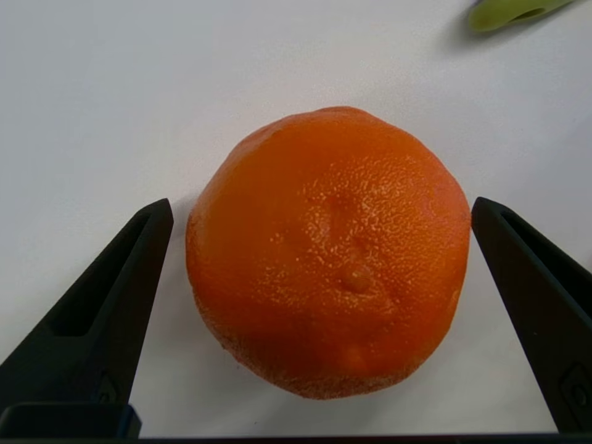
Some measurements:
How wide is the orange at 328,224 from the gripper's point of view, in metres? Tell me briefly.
The orange at 328,224 measures 0.063 metres across.
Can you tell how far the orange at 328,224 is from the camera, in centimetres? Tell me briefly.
The orange at 328,224 appears at a camera distance of 7.7 centimetres.
